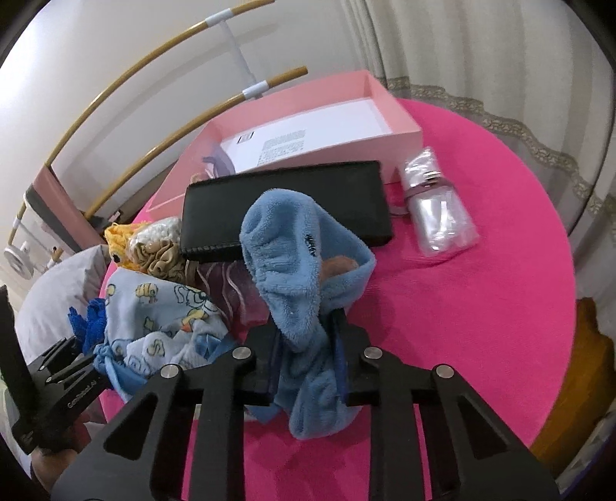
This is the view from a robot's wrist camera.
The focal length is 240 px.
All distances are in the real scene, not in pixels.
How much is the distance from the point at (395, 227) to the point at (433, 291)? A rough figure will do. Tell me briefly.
Around 2 inches, point to point.
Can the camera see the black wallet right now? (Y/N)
Y.
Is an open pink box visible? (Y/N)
Y.
